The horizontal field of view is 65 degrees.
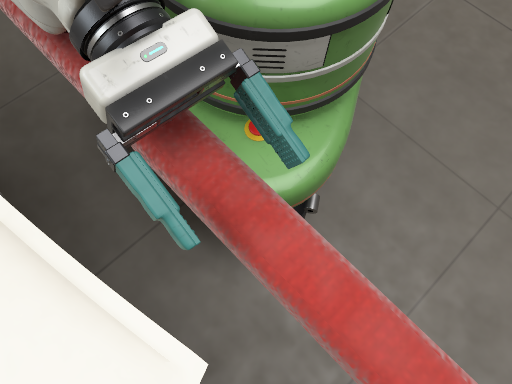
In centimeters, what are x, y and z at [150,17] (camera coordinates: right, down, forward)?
(-6.8, -11.3, 25.9)

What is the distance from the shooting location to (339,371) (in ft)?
2.519

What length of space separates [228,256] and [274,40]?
487 millimetres

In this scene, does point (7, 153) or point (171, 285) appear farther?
point (7, 153)

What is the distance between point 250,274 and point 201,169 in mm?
548

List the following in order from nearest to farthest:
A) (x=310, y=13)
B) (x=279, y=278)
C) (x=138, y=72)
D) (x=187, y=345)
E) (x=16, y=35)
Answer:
(x=138, y=72) → (x=279, y=278) → (x=310, y=13) → (x=187, y=345) → (x=16, y=35)

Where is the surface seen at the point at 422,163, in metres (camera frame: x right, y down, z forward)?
(0.397, -0.068, 0.956)

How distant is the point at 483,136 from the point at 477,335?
1.577ft

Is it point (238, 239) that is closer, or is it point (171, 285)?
point (238, 239)

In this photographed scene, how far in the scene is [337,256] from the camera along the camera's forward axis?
0.304 meters

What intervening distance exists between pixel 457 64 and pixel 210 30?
1.017m

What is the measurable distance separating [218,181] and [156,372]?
14.8 centimetres

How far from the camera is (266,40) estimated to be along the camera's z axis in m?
0.499

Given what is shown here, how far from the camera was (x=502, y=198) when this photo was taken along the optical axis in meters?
0.925

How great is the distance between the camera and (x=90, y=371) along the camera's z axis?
11.09 inches

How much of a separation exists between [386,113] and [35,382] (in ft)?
3.082

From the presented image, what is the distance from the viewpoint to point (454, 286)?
2.755 ft

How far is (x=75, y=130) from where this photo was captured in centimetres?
96.7

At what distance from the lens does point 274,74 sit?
0.563 meters

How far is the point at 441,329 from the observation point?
2.638 ft

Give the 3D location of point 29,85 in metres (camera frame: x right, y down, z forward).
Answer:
(-0.574, -0.270, 1.016)

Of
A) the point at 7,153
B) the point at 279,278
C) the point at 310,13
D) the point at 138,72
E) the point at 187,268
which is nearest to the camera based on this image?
the point at 138,72

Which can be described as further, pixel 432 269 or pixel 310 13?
pixel 432 269
